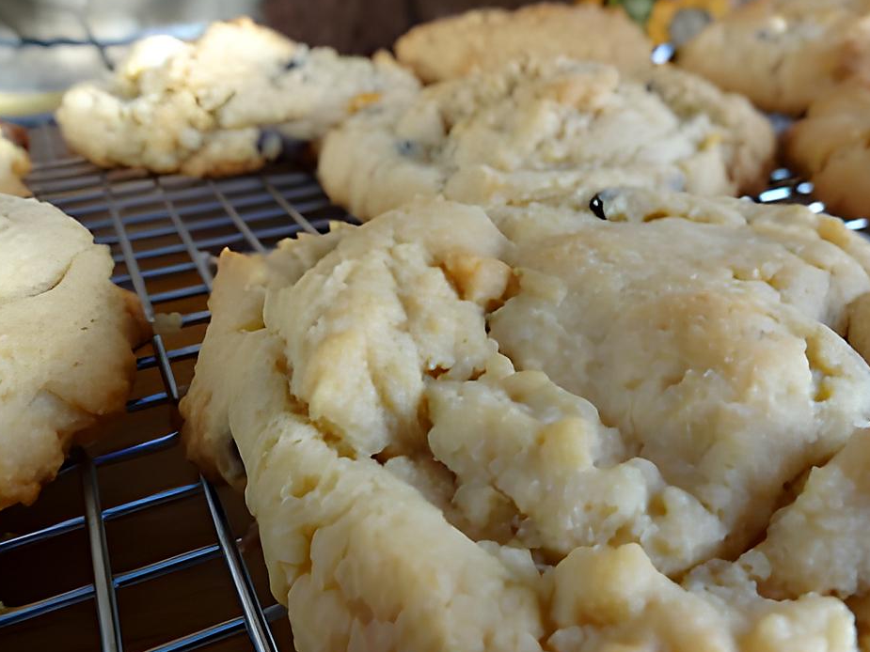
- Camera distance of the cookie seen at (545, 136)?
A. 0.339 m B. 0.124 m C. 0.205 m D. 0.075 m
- C
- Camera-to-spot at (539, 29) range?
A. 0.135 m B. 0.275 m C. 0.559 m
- B
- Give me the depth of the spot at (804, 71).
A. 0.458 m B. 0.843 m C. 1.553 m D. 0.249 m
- D
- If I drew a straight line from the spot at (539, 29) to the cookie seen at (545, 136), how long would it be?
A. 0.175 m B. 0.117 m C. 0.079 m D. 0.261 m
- C
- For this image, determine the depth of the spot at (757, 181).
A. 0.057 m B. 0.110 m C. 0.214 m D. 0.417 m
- C
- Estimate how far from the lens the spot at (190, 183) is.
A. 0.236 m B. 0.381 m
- A
